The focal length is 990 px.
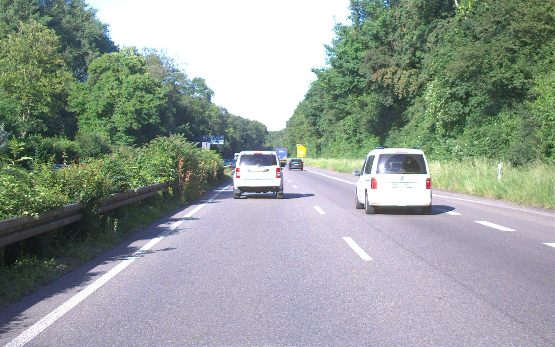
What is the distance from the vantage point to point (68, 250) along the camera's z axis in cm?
1459

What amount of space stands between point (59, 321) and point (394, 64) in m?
72.4

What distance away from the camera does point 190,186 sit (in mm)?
31957

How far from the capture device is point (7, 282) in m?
11.1

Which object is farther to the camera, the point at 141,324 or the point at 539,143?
the point at 539,143

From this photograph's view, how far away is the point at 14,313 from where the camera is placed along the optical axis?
31.4 ft

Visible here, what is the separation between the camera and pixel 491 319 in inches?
371

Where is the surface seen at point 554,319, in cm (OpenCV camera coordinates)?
(265, 142, 942)

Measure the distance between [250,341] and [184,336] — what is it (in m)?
0.57

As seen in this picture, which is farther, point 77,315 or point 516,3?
point 516,3

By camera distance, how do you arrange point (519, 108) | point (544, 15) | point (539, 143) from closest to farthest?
point (539, 143)
point (544, 15)
point (519, 108)

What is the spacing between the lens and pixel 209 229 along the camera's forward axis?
2021 cm

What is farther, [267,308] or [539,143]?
[539,143]

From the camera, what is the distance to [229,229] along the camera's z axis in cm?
2027

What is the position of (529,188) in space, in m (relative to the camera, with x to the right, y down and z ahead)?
(8.38, 0.62, 32.69)

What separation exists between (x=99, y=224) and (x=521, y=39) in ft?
102

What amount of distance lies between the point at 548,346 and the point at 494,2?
141 ft

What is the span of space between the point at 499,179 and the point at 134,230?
2041cm

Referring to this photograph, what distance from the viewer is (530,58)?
43.4m

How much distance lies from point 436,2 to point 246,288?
58.1 m

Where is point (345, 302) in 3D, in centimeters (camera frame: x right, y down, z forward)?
(74, 140, 1054)

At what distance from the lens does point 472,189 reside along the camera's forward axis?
41415 mm

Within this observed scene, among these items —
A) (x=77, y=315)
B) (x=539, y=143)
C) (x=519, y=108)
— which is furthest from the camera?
(x=519, y=108)
